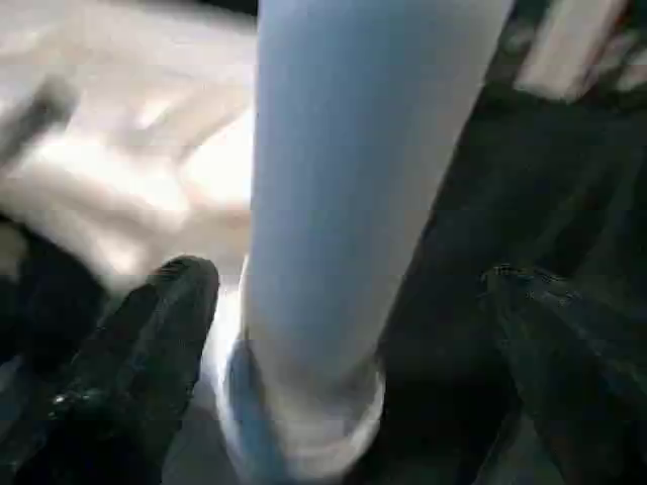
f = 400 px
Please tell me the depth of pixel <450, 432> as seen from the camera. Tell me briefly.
Close to 6.7 inches.
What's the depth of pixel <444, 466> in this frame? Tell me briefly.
6.3 inches or so.
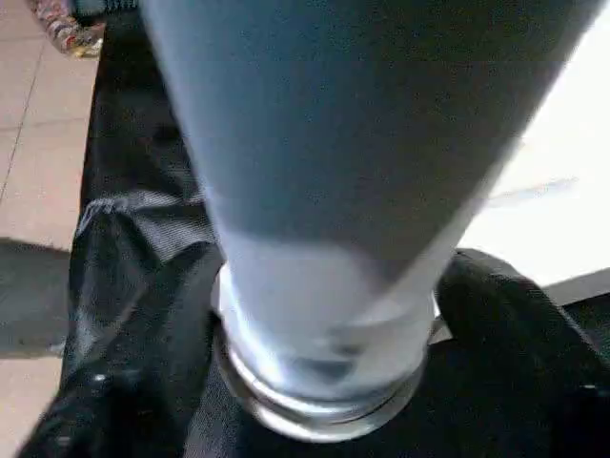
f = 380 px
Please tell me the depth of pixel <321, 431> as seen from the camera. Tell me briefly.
Close to 3.8 inches.
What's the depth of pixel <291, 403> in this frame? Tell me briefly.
3.8 inches or so.
